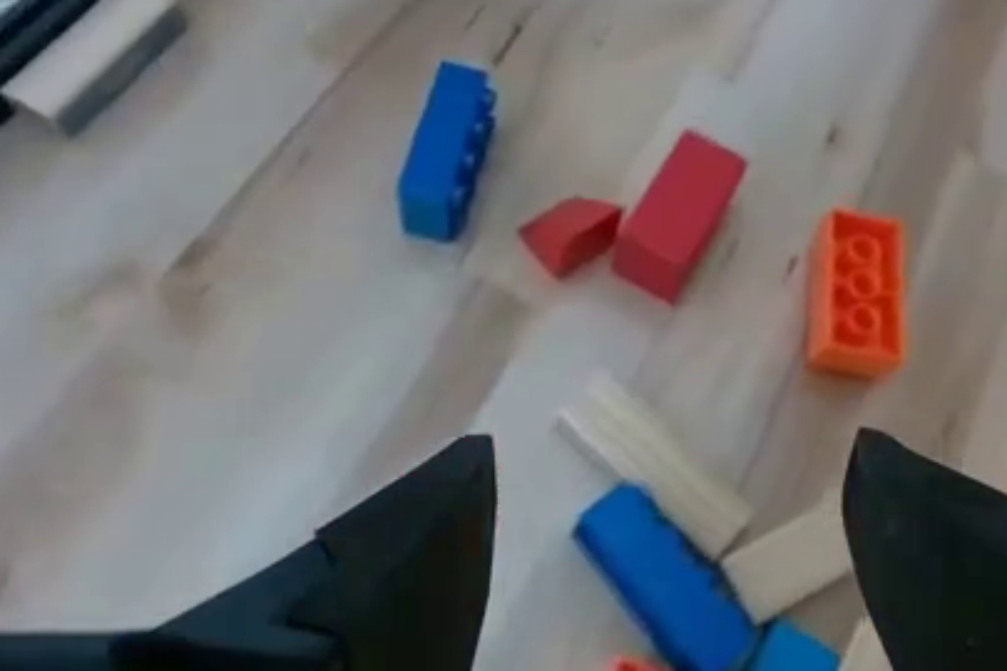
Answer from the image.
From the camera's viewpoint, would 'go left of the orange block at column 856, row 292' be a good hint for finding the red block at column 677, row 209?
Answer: yes
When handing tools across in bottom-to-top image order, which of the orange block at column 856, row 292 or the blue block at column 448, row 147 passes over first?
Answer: the orange block
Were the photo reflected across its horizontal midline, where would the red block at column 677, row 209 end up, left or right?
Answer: right
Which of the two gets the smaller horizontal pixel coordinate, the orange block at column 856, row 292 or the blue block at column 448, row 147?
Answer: the blue block
